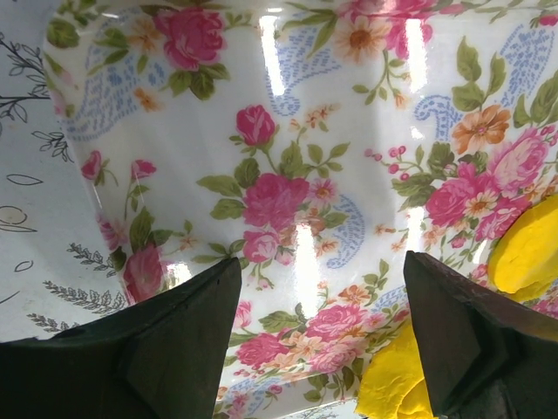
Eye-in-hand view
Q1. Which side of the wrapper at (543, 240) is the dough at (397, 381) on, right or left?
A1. Left.

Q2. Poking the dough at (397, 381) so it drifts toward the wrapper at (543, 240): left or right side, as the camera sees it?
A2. Left.

